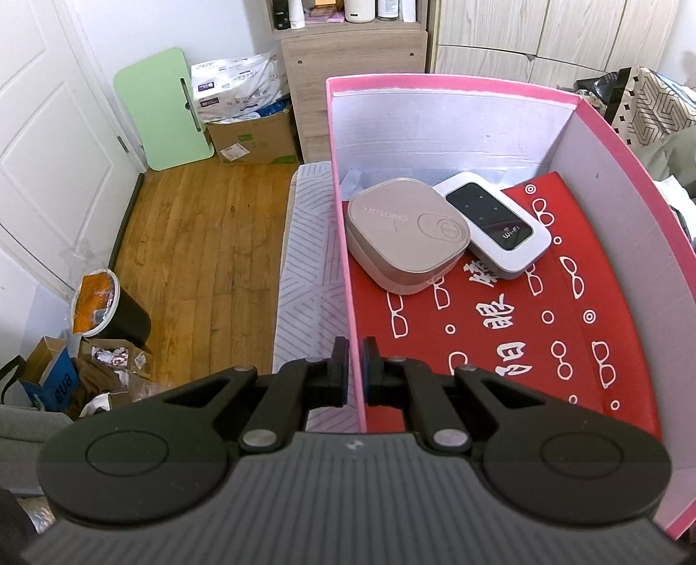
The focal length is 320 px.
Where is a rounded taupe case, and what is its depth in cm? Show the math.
Pixel: (407, 236)
Edge pixels: (370, 187), (439, 277)
Size in the image = sqrt((439 - 370)**2 + (277 - 187)**2) = 113 px
Real size ~ 7.5 cm
Distance = focal length * real size / size in the image = 320 * 7.5 / 113 = 21.2 cm
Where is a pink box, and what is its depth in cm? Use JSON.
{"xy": [387, 122], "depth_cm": 20.9}
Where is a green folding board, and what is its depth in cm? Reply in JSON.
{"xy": [153, 87], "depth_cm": 106.1}
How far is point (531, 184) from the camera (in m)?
0.240
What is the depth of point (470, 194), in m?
0.235
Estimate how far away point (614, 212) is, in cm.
17.8
